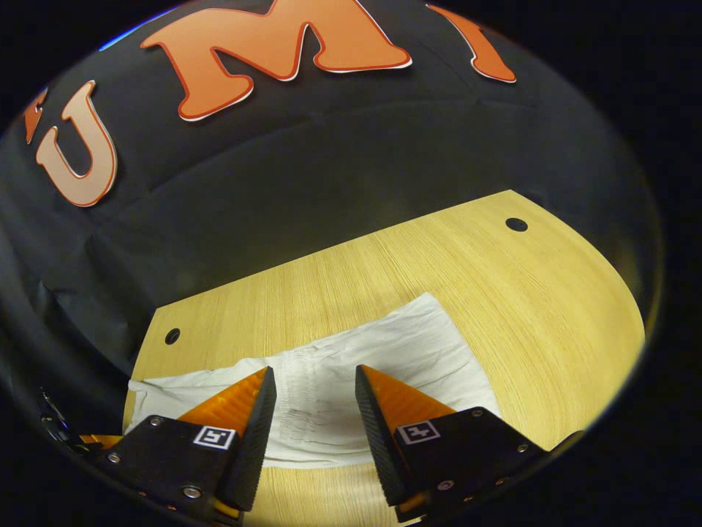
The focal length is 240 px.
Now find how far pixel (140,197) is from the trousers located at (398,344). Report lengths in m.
0.505 meters.

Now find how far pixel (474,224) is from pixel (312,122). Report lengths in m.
0.397 meters.

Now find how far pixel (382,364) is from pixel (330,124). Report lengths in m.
0.388 meters.

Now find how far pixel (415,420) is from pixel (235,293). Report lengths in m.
0.468 meters.

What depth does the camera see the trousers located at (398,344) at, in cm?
29.2 centimeters.

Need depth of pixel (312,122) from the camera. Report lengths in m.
0.285 meters.

